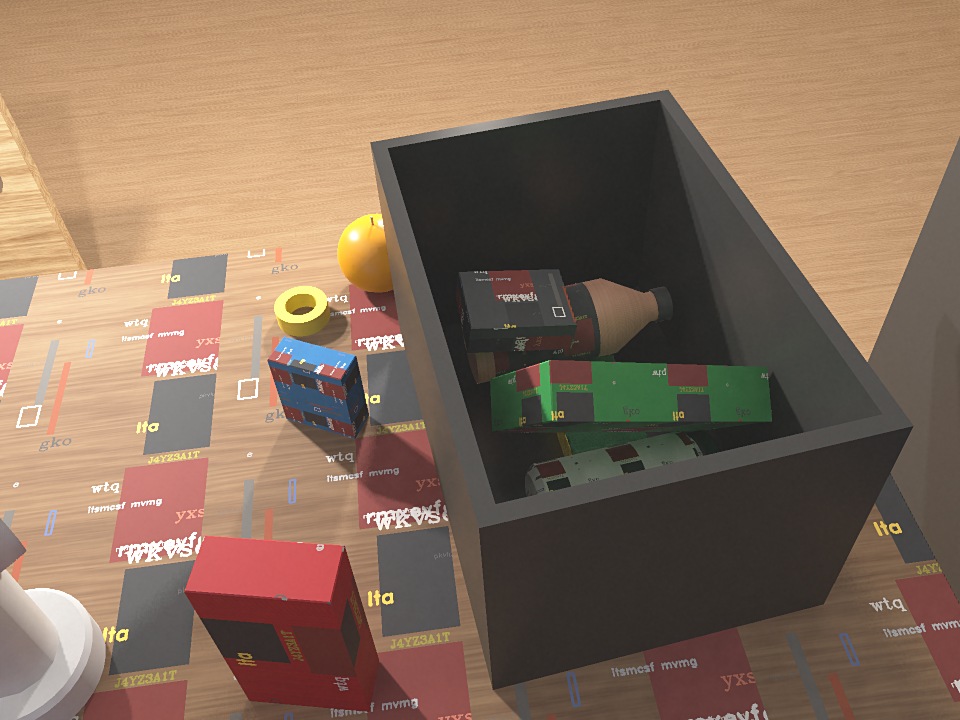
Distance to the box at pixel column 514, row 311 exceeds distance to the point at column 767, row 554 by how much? Roughly 113 mm.
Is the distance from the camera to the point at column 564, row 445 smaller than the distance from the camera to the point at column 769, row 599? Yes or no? No.
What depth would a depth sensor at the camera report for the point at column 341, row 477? Roughly 784 mm.
